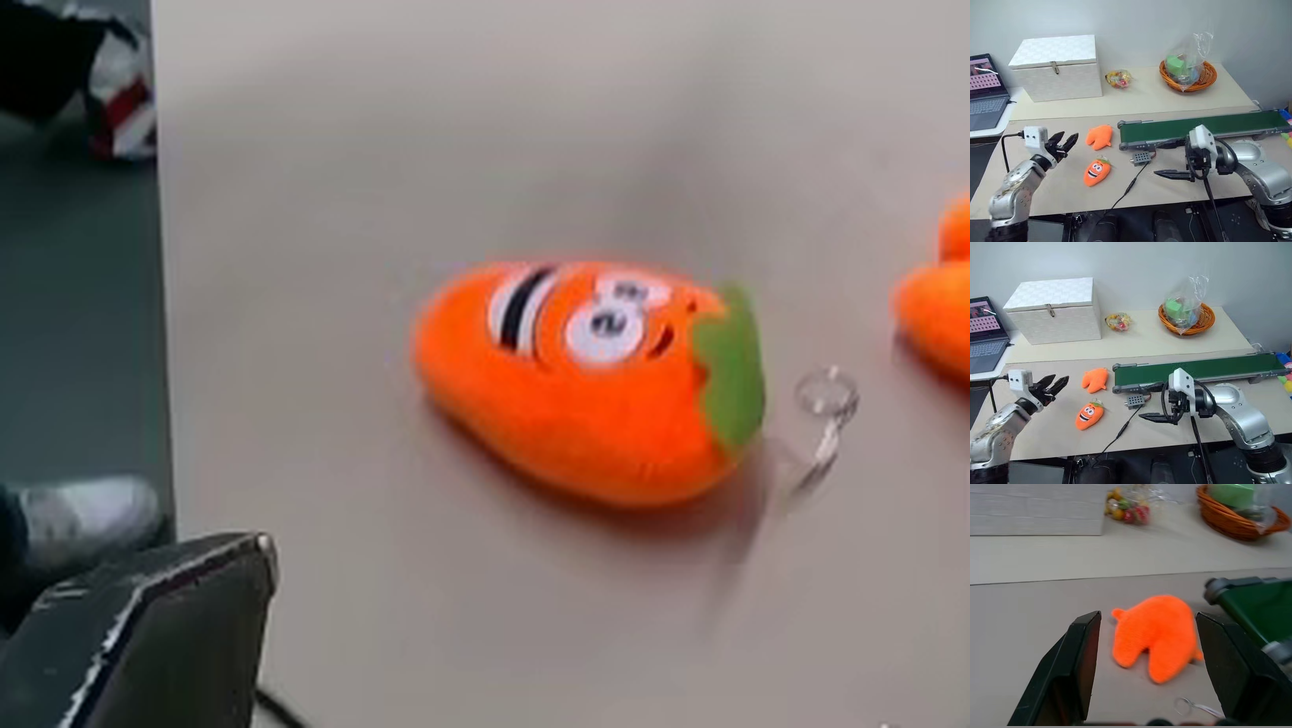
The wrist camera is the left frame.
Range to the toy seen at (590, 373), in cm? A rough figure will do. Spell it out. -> twenty-nine centimetres
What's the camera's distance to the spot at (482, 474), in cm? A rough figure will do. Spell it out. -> thirty-two centimetres
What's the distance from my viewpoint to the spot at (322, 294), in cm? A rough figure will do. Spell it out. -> thirty-eight centimetres
